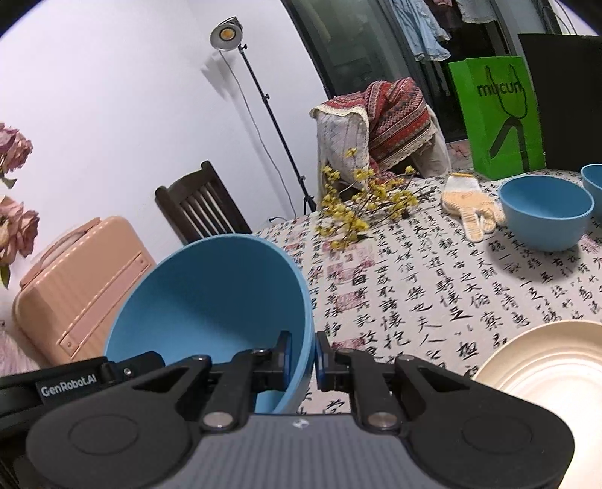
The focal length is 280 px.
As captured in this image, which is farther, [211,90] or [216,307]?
[211,90]

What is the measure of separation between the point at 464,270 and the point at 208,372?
336 millimetres

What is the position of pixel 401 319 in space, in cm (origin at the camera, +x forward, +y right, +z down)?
(30.1, 11.3, 5.4)

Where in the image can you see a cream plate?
(546, 371)

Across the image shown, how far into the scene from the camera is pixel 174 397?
6.1 cm

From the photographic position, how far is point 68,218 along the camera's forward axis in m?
0.490

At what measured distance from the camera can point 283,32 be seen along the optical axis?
4.346ft

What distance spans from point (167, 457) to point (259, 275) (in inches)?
5.43

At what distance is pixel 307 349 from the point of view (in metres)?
0.113

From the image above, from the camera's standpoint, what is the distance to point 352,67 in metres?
1.537

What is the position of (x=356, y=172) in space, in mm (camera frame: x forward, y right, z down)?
(482, 99, -180)

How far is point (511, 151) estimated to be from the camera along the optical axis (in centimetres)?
43.7

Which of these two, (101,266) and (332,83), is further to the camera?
(332,83)

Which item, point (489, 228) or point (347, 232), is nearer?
point (489, 228)

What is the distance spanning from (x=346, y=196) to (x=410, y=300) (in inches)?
37.25

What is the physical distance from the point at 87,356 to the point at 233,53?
1748mm

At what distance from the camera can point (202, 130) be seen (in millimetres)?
1187

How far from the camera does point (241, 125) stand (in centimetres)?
165.5
